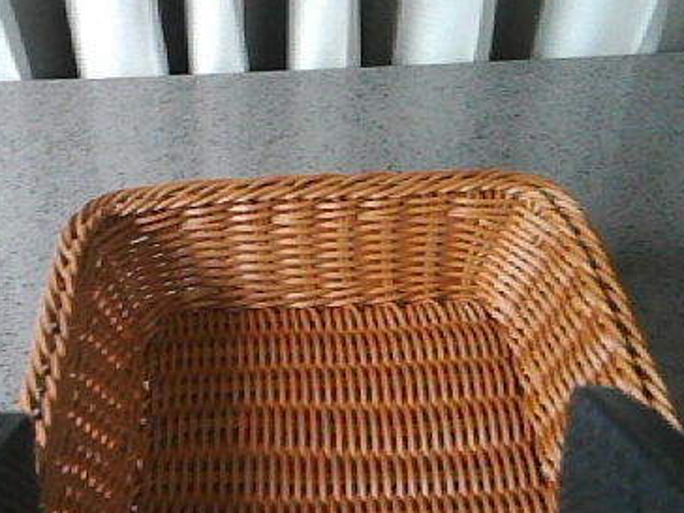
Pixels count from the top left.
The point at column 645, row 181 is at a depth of 56.2 cm.
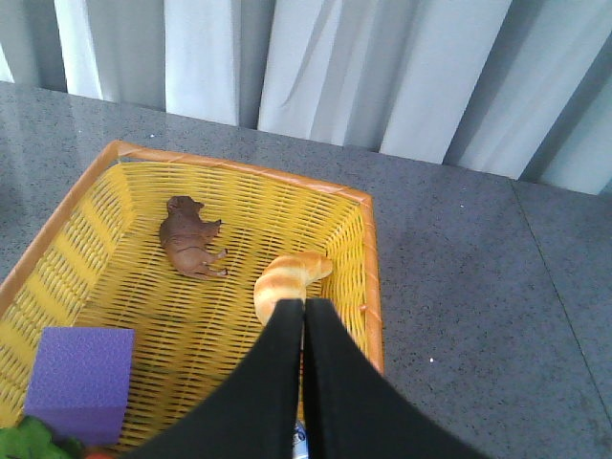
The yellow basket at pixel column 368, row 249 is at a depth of 46.3 cm.
